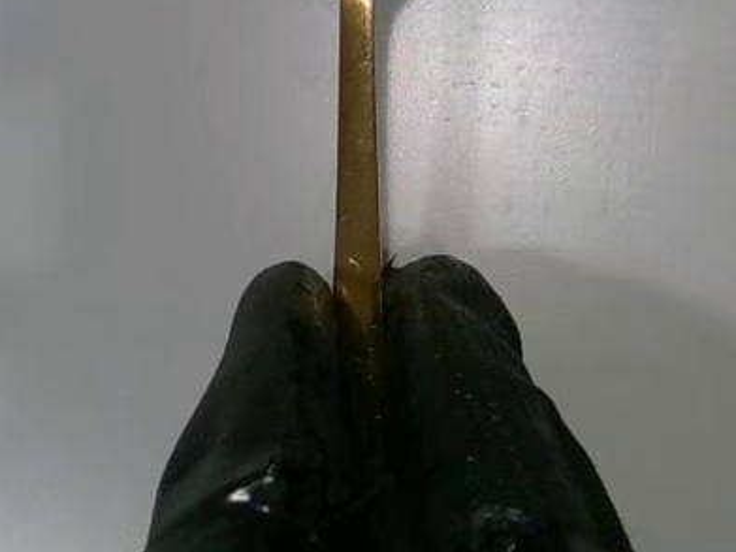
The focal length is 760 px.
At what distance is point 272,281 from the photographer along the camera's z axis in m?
0.085

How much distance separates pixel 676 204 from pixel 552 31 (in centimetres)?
3.1

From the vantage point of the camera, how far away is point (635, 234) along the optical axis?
0.361 feet

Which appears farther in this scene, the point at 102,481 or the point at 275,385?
the point at 102,481

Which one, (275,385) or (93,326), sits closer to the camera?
(275,385)

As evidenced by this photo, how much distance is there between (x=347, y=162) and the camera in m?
0.095

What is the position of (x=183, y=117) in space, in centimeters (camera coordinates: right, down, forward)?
(-2.9, -2.5, 11.5)

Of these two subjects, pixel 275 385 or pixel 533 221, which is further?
pixel 533 221

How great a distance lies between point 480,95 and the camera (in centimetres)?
11.3

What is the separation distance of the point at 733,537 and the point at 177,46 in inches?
4.07

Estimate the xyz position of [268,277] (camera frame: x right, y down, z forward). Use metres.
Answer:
(-0.011, 0.000, 0.086)

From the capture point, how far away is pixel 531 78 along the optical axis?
11.3 cm

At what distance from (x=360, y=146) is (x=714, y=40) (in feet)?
0.182

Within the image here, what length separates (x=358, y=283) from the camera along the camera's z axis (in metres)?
0.092

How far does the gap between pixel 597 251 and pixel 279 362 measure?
0.056 m

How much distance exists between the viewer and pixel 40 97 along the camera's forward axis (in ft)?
0.389

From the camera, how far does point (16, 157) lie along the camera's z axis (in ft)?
0.386

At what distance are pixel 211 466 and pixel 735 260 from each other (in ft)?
0.258

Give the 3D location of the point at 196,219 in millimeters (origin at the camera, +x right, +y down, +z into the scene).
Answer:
(-26, -8, 113)

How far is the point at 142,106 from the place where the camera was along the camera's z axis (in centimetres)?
11.7
